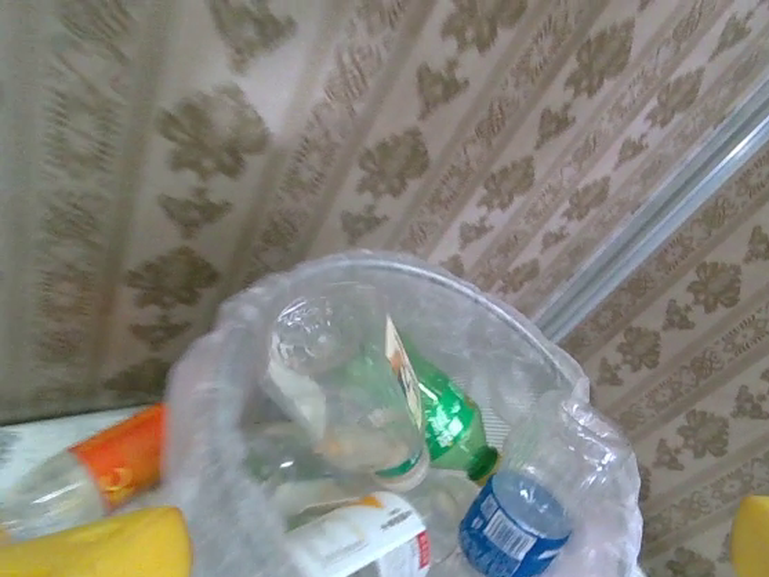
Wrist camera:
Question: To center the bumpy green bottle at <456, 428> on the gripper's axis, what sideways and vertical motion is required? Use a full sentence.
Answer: To center the bumpy green bottle at <456, 428> on the tool axis, the gripper moves 0.4 centimetres right and 15.7 centimetres down.

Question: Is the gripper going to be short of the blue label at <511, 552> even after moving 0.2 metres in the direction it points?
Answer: No.

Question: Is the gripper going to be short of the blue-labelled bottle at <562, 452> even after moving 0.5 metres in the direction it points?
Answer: No.

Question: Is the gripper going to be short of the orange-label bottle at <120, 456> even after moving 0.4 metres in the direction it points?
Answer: No.

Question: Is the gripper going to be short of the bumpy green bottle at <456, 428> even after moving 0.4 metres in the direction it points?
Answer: No.

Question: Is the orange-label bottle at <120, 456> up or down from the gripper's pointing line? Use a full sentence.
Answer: In the gripper's frame, the vertical direction toward the orange-label bottle at <120, 456> is down.

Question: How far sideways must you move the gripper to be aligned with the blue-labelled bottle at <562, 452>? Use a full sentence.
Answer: To line the gripper up with the blue-labelled bottle at <562, 452>, it needs to move 7.6 centimetres right.

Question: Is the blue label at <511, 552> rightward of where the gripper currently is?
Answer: Yes.

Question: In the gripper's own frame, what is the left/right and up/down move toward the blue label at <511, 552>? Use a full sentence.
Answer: The alignment correction needed for the blue label at <511, 552> in the end effector's frame is 3.8 centimetres right and 19.5 centimetres down.

